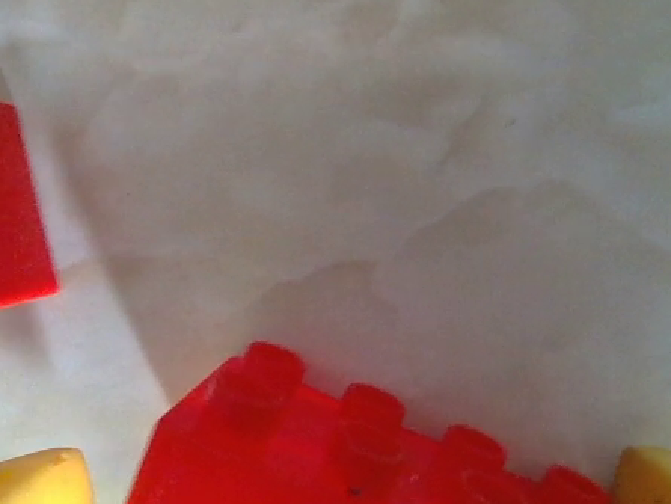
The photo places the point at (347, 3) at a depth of 0.091 meters.
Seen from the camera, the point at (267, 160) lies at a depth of 0.094 meters.
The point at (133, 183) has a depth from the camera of 0.097 meters.
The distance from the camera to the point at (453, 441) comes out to 0.089 meters.
